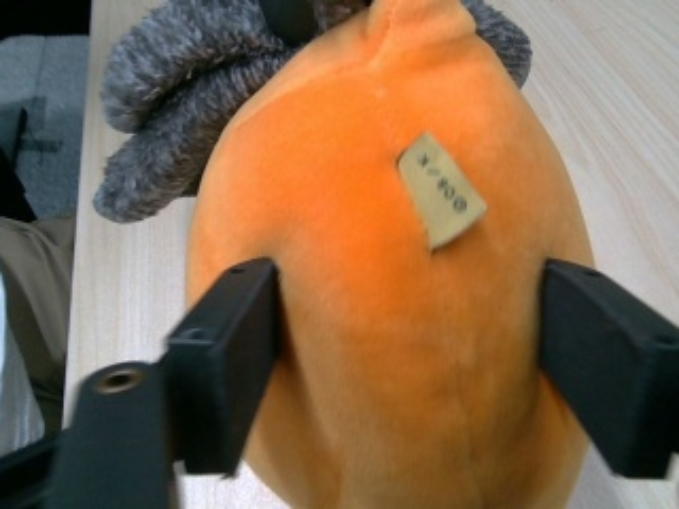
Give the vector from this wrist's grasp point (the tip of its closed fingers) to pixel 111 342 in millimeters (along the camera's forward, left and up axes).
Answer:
(87, 110, -31)

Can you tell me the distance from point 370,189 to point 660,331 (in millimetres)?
52

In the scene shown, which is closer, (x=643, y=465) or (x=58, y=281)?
(x=643, y=465)

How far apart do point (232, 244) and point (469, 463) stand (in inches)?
2.48

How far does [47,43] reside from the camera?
149.0 centimetres

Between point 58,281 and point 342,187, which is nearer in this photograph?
point 342,187

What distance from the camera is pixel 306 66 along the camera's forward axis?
108mm

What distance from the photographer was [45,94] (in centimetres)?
135.8

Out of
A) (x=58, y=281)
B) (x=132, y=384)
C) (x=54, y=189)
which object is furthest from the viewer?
(x=54, y=189)

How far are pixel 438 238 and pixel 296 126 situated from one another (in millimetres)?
37

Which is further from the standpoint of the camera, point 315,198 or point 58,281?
point 58,281

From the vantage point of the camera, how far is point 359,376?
0.271 feet

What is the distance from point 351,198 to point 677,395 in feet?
0.20

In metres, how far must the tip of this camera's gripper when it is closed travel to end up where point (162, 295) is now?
0.14

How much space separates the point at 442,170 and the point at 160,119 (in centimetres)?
9.3

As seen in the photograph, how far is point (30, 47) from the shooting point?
1.49 m

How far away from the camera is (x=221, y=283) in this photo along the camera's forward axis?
0.273ft

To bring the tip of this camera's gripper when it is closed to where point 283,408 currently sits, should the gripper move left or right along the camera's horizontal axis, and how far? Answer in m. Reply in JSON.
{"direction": "left", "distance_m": 0.026}

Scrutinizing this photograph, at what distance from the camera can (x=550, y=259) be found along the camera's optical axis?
92mm

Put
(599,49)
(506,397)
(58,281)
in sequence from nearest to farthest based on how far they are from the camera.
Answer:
(506,397) → (599,49) → (58,281)

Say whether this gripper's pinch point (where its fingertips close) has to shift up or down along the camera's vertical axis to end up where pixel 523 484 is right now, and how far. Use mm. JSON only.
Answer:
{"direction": "down", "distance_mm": 38}

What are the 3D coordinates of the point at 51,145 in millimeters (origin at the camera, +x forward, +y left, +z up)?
(1243, 754, 288)

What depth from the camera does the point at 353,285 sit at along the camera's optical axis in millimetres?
83

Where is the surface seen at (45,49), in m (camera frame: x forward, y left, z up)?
(1.472, 0.913, 0.638)

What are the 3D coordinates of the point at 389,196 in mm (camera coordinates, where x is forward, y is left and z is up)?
(86, -9, 11)

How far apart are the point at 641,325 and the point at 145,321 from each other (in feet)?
0.62

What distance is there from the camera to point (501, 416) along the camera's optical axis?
0.08 m
